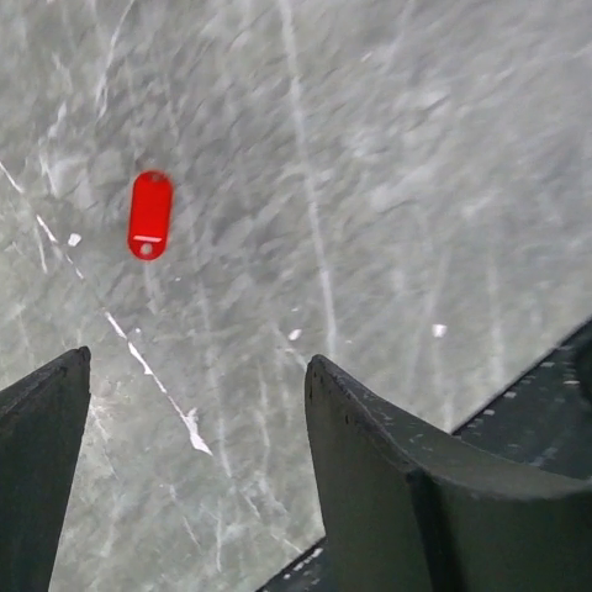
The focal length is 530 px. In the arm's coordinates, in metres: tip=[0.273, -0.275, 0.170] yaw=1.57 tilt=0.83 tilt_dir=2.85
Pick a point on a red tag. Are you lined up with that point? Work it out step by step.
Red tag: pixel (149, 213)
Going straight down, the gripper lands at: (125, 302)
Error right in the picture ~ 0.013 m
Error up in the picture ~ 0.049 m
Picture right, in the arm's axes = (cos(yaw), sin(yaw)) = (cos(1.57), sin(1.57)) = (0.001, 1.000)
Picture up, in the arm's axes = (-sin(yaw), cos(yaw)) = (-1.000, 0.001)
Move = error right * picture right + error up * picture up = 0.013 * (0.001, 1.000) + 0.049 * (-1.000, 0.001) = (-0.049, 0.013) m
New position = tip + move = (0.273, -0.275) + (-0.049, 0.013) = (0.224, -0.262) m
Distance to move = sqrt((-0.049)**2 + 0.013**2) = 0.051 m
Lined up (within 0.02 m)? 0.051 >= 0.02, so no
